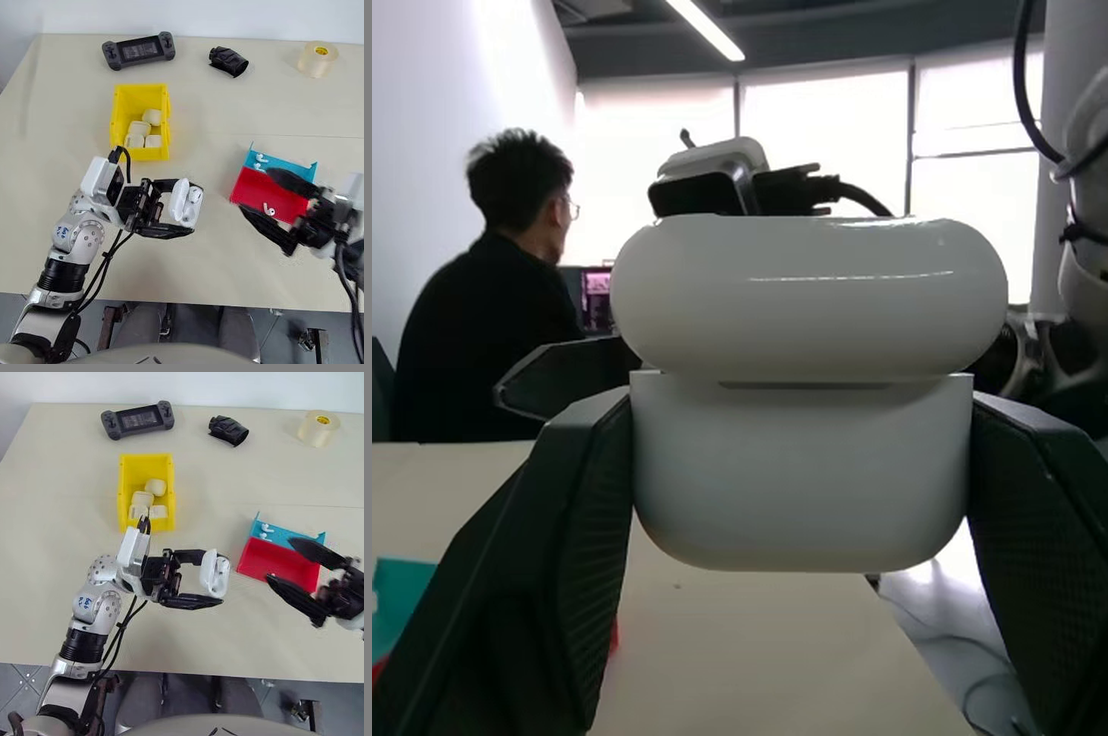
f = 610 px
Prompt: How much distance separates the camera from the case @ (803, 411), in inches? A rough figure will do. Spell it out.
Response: three inches

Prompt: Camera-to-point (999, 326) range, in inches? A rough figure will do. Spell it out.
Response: three inches

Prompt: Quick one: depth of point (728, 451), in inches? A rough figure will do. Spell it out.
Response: three inches

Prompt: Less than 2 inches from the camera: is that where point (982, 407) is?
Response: no

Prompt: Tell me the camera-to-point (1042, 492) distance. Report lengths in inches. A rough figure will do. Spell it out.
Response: three inches

